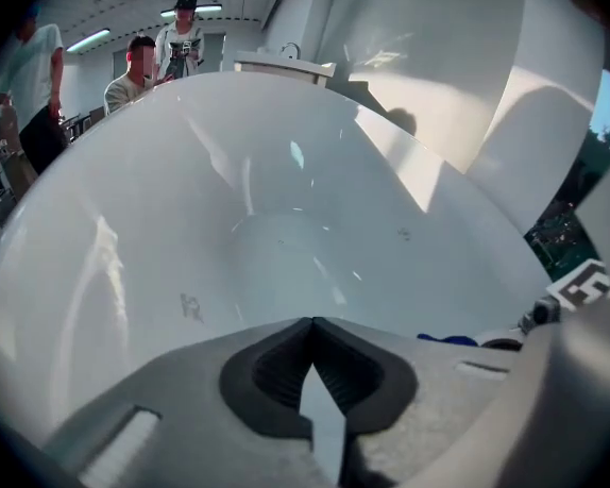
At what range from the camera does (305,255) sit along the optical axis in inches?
22.29

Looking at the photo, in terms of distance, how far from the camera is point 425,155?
317mm

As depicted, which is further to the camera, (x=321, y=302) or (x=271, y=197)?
(x=271, y=197)

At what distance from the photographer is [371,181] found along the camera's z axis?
18.28 inches

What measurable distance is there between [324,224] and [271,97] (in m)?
0.554

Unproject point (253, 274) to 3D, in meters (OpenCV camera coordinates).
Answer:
(-0.168, 0.100, 0.505)

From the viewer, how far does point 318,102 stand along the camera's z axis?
20.13 inches

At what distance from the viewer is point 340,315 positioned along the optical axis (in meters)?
0.450

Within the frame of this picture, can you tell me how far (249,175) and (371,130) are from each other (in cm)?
44.4

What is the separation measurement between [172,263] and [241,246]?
1.123 ft

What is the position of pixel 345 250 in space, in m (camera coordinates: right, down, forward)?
(0.146, 0.023, 0.560)

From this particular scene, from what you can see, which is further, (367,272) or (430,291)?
(367,272)

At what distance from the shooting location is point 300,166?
1.822 ft

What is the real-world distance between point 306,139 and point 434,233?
1.696 feet

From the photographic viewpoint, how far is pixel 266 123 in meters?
0.494

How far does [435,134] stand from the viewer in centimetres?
40.5

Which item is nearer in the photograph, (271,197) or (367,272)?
(367,272)
